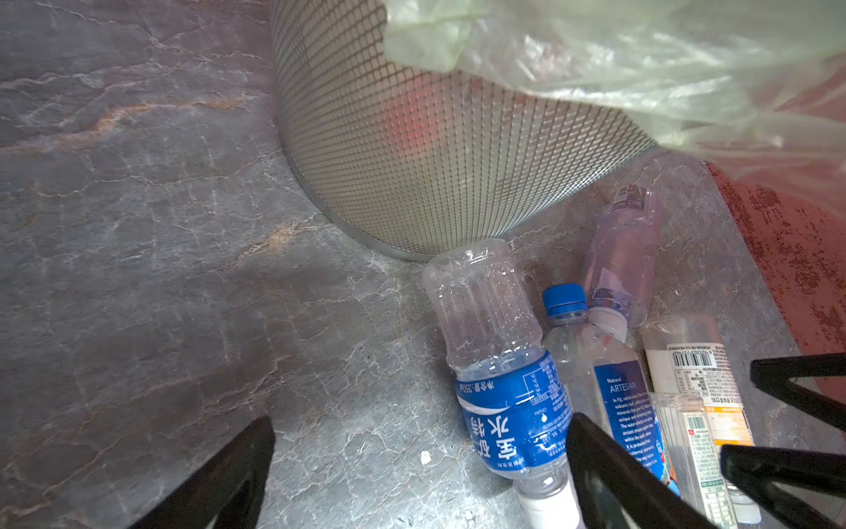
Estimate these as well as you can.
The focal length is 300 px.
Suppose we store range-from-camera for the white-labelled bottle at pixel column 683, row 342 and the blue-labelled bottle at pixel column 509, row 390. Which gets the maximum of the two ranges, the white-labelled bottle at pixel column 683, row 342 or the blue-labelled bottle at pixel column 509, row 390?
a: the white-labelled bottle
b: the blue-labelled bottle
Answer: a
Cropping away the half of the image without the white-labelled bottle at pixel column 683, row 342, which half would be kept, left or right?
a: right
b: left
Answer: a
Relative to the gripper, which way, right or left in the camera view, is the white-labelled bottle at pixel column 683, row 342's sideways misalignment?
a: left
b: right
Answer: b
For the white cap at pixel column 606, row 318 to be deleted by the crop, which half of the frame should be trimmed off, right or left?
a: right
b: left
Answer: a
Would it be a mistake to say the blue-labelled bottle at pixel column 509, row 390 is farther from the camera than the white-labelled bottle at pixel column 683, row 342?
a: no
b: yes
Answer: b
